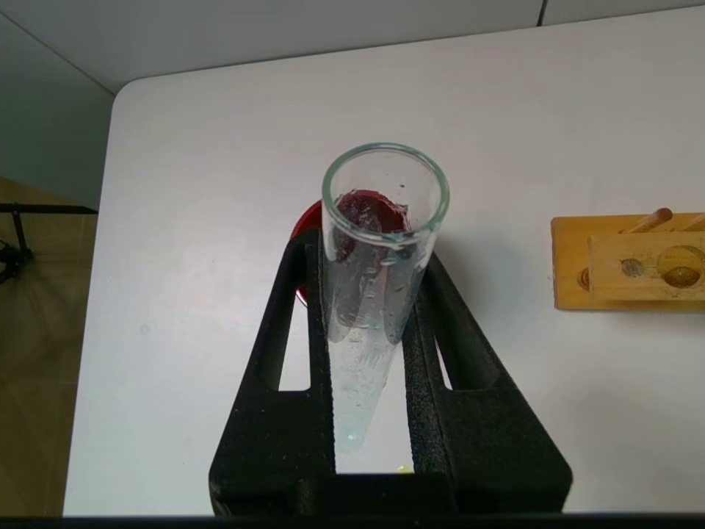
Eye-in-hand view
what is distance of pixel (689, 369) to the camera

About 320 mm.

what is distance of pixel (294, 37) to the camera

About 393 mm.

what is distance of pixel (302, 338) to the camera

About 372 mm.

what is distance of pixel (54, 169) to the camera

About 748 mm.

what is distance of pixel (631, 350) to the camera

About 328 mm.

